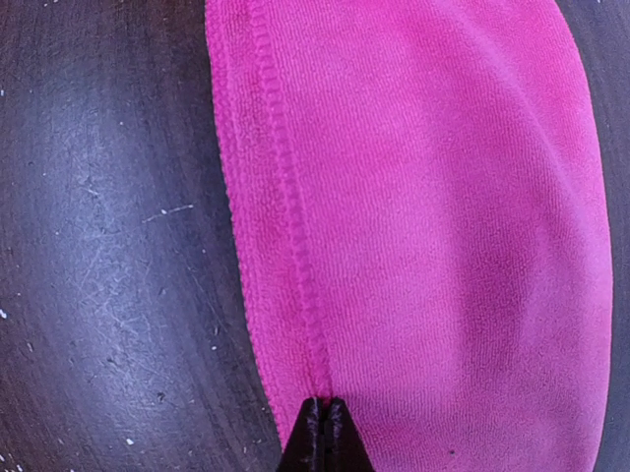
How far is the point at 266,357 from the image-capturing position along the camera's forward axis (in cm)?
9.5

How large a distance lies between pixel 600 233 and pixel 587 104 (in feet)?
0.176

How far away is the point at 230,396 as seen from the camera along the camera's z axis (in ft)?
0.330

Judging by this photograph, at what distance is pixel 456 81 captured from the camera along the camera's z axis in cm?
9.9

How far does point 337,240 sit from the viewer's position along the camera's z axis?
0.095m

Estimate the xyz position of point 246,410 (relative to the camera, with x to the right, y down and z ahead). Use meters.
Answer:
(-0.025, 0.060, 0.101)

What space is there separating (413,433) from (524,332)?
0.170ft

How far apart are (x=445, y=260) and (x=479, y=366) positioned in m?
0.040

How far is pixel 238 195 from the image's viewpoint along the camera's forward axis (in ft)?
0.314

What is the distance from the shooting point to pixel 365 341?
0.310 feet

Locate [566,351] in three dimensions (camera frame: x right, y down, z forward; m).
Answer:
(0.096, 0.046, 0.100)

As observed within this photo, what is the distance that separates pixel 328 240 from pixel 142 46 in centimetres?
9.4

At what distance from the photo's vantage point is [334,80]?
94 millimetres

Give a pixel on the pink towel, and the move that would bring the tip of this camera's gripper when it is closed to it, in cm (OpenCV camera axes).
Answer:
(443, 216), offset (3.7, -6.0, 0.7)

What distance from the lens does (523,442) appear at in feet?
0.329
